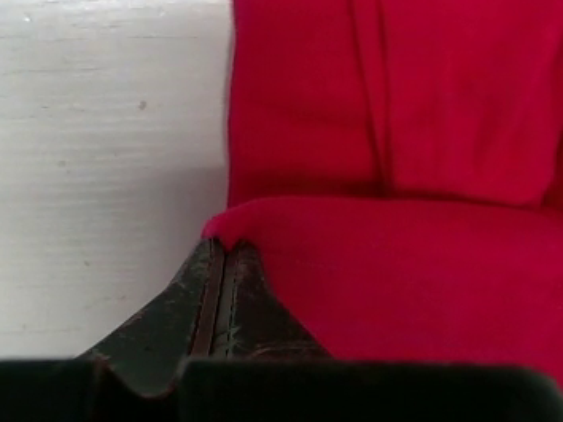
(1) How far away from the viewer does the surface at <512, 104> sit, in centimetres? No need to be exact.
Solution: Around 21 centimetres
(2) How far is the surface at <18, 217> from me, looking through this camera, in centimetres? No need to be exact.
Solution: Around 21 centimetres
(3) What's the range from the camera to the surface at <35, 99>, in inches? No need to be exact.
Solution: Around 8 inches
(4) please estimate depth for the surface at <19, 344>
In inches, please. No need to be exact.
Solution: Around 9 inches
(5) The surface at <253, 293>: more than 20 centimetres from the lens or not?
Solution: No
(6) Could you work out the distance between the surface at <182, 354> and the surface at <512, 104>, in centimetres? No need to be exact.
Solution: Around 16 centimetres
